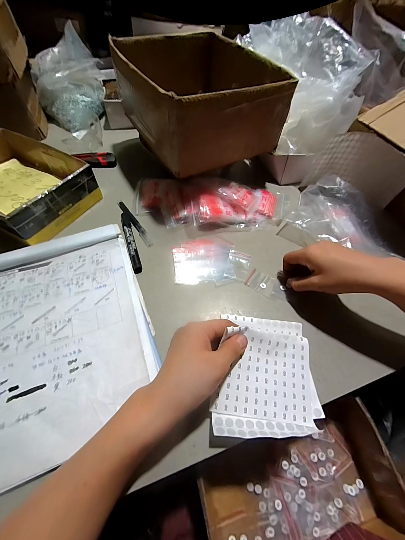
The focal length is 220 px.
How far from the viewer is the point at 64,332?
0.297 meters

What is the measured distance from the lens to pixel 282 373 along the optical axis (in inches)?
10.90

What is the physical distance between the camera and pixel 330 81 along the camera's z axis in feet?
1.462

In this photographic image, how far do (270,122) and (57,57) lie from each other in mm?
603

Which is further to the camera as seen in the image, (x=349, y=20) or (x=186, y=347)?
(x=349, y=20)

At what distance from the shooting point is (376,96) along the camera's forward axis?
0.433 meters

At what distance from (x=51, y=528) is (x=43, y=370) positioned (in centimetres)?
15.0

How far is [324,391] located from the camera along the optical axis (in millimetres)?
282

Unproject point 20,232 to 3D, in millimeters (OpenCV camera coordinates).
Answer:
(-285, -59, 337)

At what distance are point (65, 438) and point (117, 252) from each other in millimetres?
252

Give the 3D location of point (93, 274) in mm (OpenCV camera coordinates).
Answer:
(-176, 7, 347)

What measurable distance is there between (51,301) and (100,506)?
248mm

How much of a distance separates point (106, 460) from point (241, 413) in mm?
146

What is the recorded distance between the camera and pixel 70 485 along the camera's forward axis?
0.585 ft

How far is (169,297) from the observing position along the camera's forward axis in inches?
13.70

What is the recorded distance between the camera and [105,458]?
0.179 meters

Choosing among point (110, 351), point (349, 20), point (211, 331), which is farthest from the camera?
point (349, 20)

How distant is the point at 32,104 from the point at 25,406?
67.0 centimetres

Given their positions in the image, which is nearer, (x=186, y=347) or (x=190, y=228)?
(x=186, y=347)

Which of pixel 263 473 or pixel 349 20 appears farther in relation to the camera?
pixel 349 20

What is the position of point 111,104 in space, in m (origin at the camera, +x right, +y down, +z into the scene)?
(-0.239, -0.433, 0.564)

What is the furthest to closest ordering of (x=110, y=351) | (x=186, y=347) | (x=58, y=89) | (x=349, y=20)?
(x=58, y=89), (x=349, y=20), (x=110, y=351), (x=186, y=347)

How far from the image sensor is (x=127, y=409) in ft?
0.680
